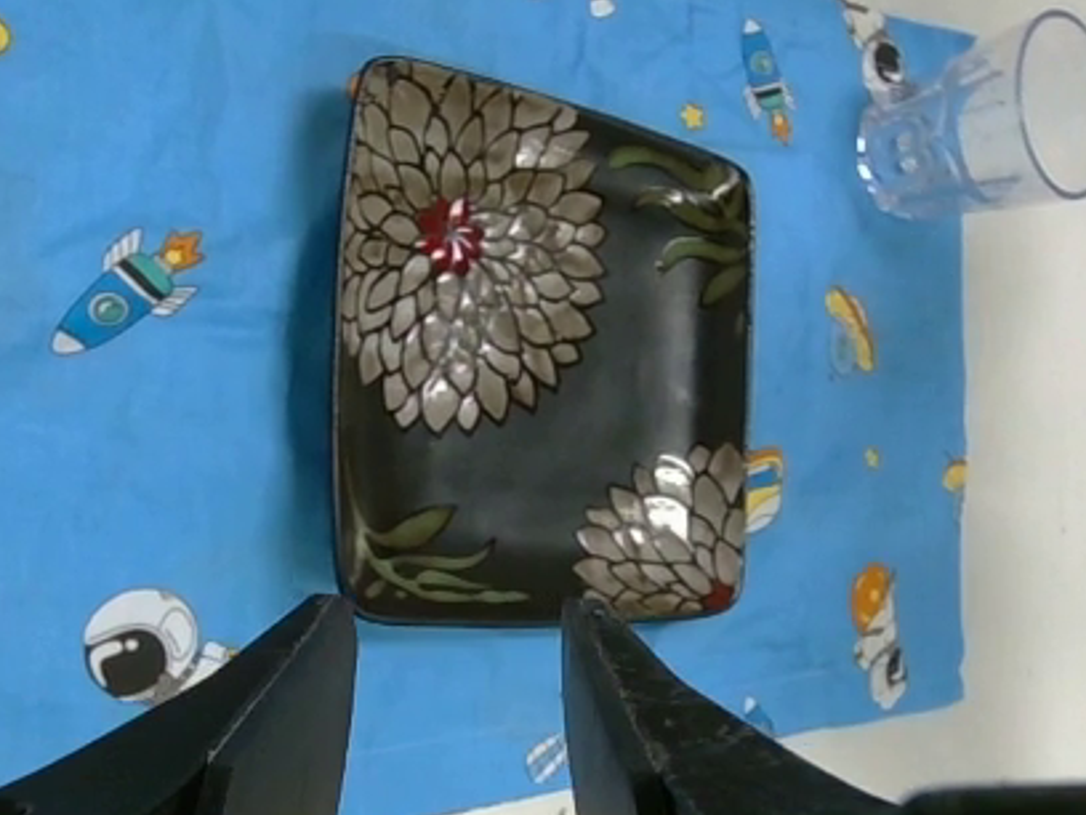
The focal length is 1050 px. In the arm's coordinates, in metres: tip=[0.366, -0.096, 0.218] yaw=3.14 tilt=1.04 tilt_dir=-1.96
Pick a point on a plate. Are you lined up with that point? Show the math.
Plate: pixel (546, 259)
Spot straight below the gripper: (115, 575)
Offset right in the picture ≈ 0.157 m
Offset up in the picture ≈ 0.117 m
Picture right, in the arm's axes = (cos(yaw), sin(yaw)) = (cos(3.14), sin(3.14)) = (-1.000, 0.002)
Picture up, in the arm's axes = (-sin(yaw), cos(yaw)) = (-0.002, -1.000)
Move = offset right × picture right + offset up × picture up = 0.157 × (-1.000, 0.002) + 0.117 × (-0.002, -1.000) = (-0.157, -0.117) m
Target = tip + move = (0.366, -0.096) + (-0.157, -0.117) = (0.209, -0.213) m
Length of the move = √((-0.157)² + (-0.117)²) = 0.196 m
Lined up (within 0.02 m)? 0.196 ≥ 0.02, so no
